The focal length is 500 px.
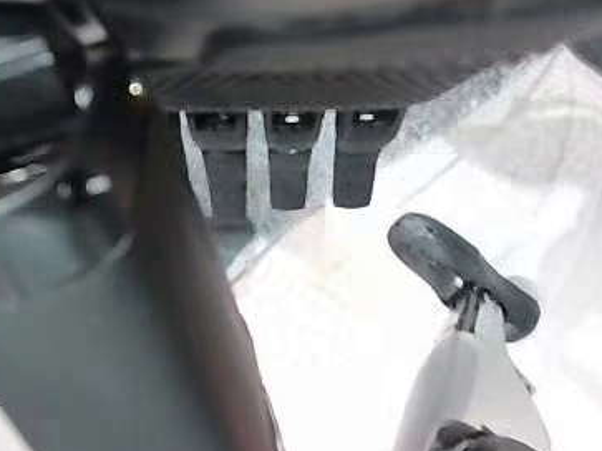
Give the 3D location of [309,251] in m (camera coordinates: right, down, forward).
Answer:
(0.011, 0.036, 0.722)

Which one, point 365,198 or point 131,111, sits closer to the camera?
point 131,111

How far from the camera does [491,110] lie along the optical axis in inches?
23.62

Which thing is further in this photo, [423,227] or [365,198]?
[423,227]

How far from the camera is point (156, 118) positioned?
2.56 inches

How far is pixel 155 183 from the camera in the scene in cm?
6.0

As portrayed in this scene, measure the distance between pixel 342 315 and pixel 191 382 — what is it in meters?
0.678

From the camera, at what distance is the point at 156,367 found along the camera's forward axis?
0.063 m

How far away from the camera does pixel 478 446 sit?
30.3 cm

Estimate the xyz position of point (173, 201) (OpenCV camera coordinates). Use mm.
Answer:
(-17, -3, 64)

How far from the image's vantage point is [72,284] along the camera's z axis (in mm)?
53

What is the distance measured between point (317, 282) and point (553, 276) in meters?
0.292

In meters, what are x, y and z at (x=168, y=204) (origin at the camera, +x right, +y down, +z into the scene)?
(-0.017, -0.003, 0.062)

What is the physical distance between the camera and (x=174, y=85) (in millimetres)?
66

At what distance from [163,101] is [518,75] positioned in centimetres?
59.0

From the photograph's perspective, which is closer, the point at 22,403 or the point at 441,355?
the point at 22,403

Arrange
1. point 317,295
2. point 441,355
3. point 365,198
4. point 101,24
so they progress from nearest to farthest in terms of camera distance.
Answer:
point 101,24 → point 365,198 → point 441,355 → point 317,295

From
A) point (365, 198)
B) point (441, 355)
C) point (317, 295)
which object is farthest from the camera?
point (317, 295)

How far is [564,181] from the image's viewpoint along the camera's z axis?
59.0cm

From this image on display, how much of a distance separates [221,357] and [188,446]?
0.014 metres

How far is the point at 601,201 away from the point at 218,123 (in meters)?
0.575

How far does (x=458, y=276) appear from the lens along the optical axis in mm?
637

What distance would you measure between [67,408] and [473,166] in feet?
2.009
